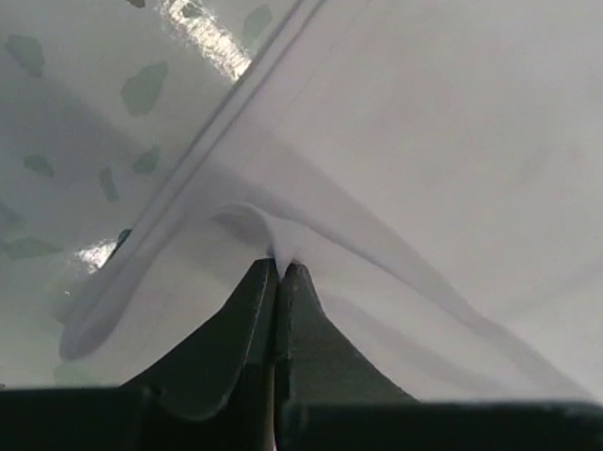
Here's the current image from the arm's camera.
**Question:** What's the depth to the spot at pixel 57,318? In centimetres, please. Round it.
**Answer:** The spot at pixel 57,318 sits about 18 centimeters away.

**Question:** What's the depth to the spot at pixel 550,68? In centimetres, please. Round it.
**Answer:** The spot at pixel 550,68 sits about 21 centimeters away.

**Question:** What's the depth to the spot at pixel 563,334? In centimetres, please. Round it.
**Answer:** The spot at pixel 563,334 sits about 26 centimeters away.

**Question:** What's the depth to the spot at pixel 400,3? In centimetres, please. Round it.
**Answer:** The spot at pixel 400,3 sits about 18 centimeters away.

**Question:** What's the depth to the spot at pixel 541,389? In centimetres, please. Round it.
**Answer:** The spot at pixel 541,389 sits about 27 centimeters away.

**Question:** What's the depth to the spot at pixel 456,212? In centimetres, please. Round it.
**Answer:** The spot at pixel 456,212 sits about 22 centimeters away.

**Question:** Report the depth value at the spot at pixel 495,196. In centimetres, please. Round it.
**Answer:** Maybe 22 centimeters.

